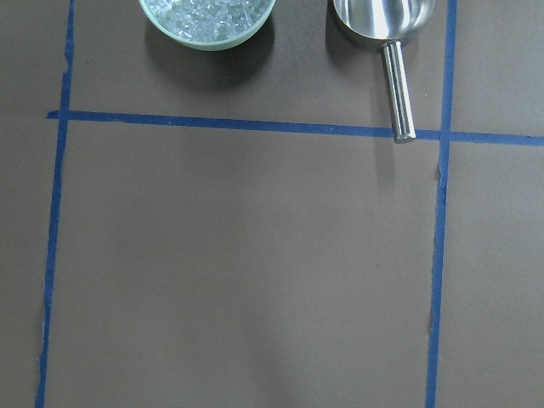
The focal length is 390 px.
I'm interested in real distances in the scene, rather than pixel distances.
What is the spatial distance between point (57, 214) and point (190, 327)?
7.22 inches

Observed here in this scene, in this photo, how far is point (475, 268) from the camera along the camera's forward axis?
406 mm

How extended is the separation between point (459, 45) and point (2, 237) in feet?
1.71

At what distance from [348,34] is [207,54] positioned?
5.77 inches

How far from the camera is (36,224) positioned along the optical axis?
1.352ft

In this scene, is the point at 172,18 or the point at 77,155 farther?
the point at 77,155

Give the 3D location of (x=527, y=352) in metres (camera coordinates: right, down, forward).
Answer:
(0.262, 0.154, 0.403)

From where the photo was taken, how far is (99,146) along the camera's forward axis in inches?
16.28

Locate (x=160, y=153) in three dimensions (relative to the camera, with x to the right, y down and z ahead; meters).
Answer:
(-0.118, -0.052, 0.413)

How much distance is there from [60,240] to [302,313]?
10.36 inches

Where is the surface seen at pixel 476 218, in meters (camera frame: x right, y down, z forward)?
(0.211, 0.016, 0.407)

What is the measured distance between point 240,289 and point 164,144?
0.564 feet

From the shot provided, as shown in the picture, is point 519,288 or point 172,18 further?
point 519,288

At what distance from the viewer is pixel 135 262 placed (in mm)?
410

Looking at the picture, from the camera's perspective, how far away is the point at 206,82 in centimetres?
41.4

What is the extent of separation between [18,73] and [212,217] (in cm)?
25.8

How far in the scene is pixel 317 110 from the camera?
16.21 inches

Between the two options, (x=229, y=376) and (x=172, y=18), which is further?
(x=229, y=376)

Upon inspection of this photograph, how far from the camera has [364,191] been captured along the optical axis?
409 mm

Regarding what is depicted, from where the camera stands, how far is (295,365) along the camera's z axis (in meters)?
0.41

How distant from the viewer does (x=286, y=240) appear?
1.341 feet
